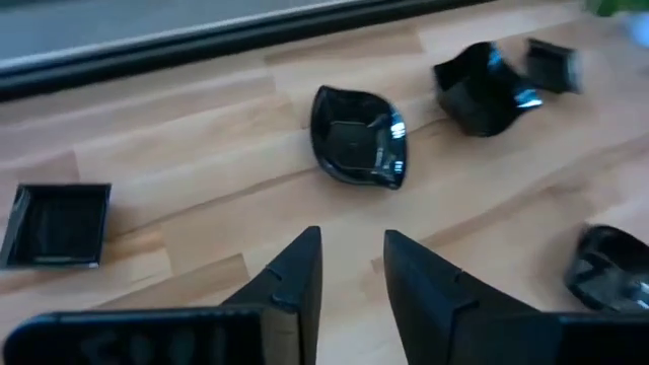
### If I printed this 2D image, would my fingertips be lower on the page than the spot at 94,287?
No

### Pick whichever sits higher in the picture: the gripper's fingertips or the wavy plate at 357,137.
The wavy plate at 357,137

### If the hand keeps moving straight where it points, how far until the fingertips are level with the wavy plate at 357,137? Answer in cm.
19.5 cm

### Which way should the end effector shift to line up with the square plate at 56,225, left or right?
Left

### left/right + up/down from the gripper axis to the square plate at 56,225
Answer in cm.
Left: 21.0 cm / down: 5.4 cm

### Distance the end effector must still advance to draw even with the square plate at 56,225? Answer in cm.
11.7 cm

